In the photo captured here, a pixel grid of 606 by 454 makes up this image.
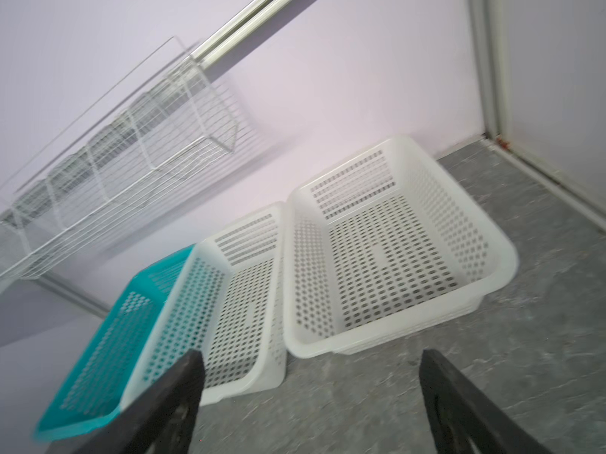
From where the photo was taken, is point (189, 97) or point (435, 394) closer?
point (435, 394)

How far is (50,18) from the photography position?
0.423 metres

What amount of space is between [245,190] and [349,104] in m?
0.299

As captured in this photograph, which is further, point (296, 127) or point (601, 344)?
point (296, 127)

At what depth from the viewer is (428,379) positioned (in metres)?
0.085

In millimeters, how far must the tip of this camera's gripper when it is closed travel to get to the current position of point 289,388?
340

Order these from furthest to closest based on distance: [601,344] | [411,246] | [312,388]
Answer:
[411,246] → [312,388] → [601,344]

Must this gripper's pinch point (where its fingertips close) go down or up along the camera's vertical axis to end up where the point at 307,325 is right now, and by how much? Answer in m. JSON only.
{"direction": "down", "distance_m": 0.075}

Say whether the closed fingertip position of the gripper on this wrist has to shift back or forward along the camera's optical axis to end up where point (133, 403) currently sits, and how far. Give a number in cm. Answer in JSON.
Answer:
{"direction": "back", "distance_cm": 2.5}

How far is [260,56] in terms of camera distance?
46.0cm

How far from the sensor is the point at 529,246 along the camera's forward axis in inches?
12.91

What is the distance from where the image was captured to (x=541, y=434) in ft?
0.752

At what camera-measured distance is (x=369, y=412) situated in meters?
0.312

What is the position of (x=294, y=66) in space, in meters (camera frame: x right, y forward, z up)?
(-0.016, 0.469, 0.283)

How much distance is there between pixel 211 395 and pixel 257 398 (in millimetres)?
111

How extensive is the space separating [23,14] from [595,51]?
0.814 meters

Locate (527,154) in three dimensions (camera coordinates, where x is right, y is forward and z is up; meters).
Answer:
(0.417, 0.454, 0.127)

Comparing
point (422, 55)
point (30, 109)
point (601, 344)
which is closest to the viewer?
point (601, 344)

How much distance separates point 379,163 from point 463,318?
0.300 metres

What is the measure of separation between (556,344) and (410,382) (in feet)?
0.505

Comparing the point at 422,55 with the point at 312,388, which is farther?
the point at 422,55

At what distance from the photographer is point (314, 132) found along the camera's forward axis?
54.2 centimetres

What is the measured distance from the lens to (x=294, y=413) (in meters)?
0.360

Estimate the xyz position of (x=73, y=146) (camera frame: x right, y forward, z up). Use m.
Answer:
(-0.481, 0.548, 0.161)

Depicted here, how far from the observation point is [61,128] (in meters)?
0.526

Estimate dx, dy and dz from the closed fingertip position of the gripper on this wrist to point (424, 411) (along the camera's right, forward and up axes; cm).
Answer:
(13.2, 18.9, -14.4)

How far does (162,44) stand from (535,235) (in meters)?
0.646
